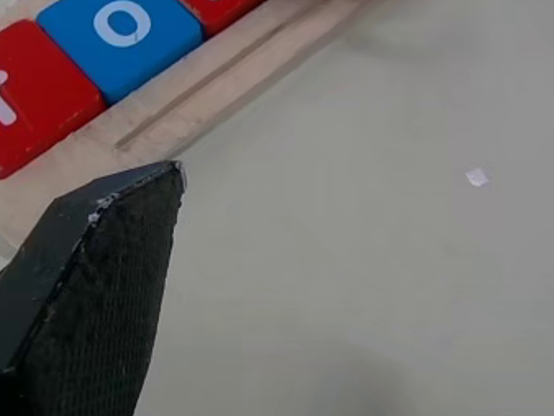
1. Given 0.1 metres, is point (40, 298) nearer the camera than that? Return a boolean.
True
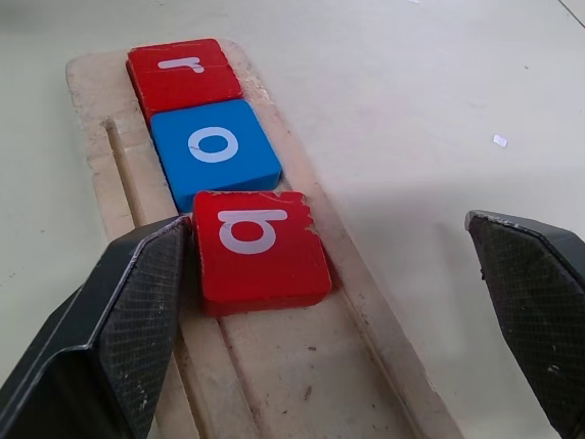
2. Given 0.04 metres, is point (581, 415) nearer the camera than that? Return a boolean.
False
